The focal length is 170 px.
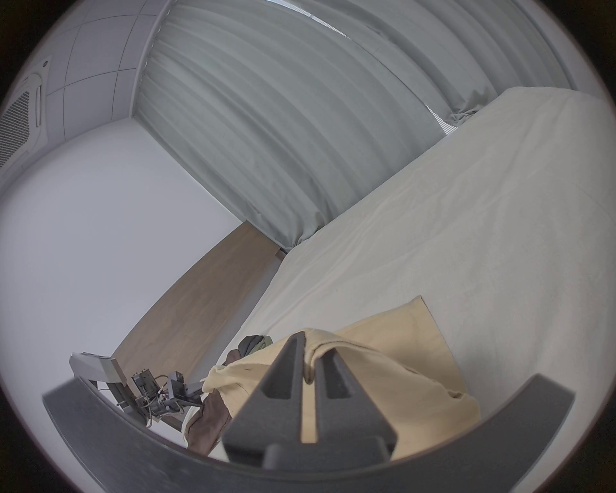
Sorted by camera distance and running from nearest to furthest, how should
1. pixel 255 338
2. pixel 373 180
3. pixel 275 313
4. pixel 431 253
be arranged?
pixel 431 253, pixel 255 338, pixel 275 313, pixel 373 180

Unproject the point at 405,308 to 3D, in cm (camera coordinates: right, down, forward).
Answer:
(16.9, 10.4, 25.1)

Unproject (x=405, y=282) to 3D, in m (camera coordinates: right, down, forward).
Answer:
(0.192, 0.069, 0.294)

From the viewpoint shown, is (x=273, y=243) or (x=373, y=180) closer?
(x=373, y=180)

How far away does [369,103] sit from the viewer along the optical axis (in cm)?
66.8

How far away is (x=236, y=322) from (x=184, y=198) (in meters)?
1.08

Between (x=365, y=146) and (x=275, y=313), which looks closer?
(x=275, y=313)

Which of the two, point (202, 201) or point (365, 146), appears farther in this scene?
point (202, 201)

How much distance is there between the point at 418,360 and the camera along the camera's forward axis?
0.17 metres

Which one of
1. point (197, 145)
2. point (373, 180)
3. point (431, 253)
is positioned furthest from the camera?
point (197, 145)

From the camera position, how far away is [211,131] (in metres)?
1.01

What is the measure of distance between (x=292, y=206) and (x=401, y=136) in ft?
2.76

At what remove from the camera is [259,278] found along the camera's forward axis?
1.21 m

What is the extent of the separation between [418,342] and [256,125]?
4.195ft

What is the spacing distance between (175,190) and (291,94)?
1172 mm

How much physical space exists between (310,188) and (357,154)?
1.254 ft

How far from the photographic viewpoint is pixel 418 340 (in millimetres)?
192

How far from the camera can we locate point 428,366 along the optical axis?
152 mm

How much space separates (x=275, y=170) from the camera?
1.08 meters

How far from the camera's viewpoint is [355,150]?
2.794 feet

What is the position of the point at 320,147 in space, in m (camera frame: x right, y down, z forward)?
(0.080, -0.595, 0.903)

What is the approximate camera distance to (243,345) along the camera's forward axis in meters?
0.55

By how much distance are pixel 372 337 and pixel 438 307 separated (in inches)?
4.84
